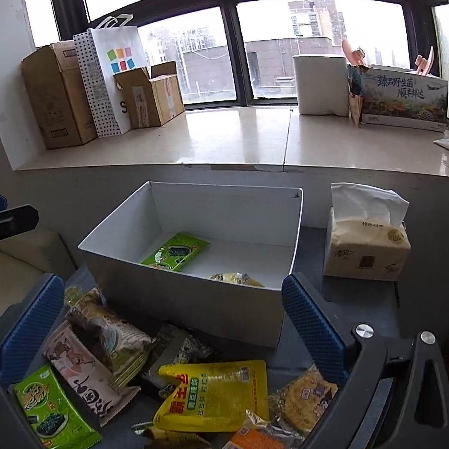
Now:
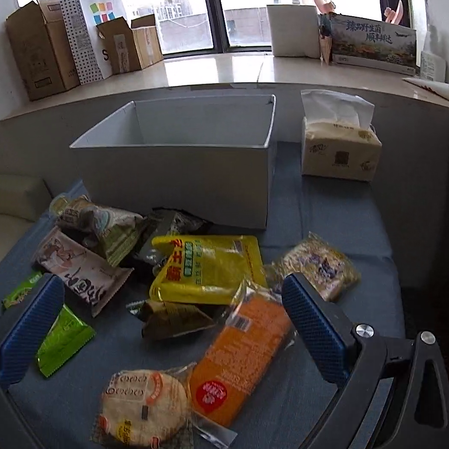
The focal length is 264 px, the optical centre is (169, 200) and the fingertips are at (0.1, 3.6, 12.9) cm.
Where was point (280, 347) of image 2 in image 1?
out of view
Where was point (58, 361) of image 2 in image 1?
out of view
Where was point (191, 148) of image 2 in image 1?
[206, 281]
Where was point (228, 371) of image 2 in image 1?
out of view
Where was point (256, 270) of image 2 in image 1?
[260, 398]
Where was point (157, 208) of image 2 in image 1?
[168, 322]
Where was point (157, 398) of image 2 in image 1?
out of view
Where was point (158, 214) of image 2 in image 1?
[168, 331]
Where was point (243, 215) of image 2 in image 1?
[254, 336]
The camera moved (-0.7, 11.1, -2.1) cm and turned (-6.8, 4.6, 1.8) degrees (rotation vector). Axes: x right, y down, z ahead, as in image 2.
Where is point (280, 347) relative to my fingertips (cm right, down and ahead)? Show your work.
Same point in image 1: out of view, so can't triangulate
Depth ≈ 19.9 cm
Right of the camera ≈ 10.1 cm
Down from the camera ≈ 13.4 cm
Offset = (right, down, depth) - fingertips = (10.1, 13.4, 19.9) - (0.1, 3.6, 12.9) = (10.0, 9.8, 7.0) cm
Between the fingers? no
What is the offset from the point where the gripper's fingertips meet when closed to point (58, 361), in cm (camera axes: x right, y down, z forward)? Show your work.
Same point in image 1: out of view, so can't triangulate
Depth ≈ 22.3 cm
Right of the camera ≈ -11.8 cm
Down from the camera ≈ 17.0 cm
Offset = (right, down, depth) - fingertips = (-11.8, 17.0, 22.3) - (0.1, 3.6, 12.9) = (-11.9, 13.4, 9.4) cm
Between the fingers? no
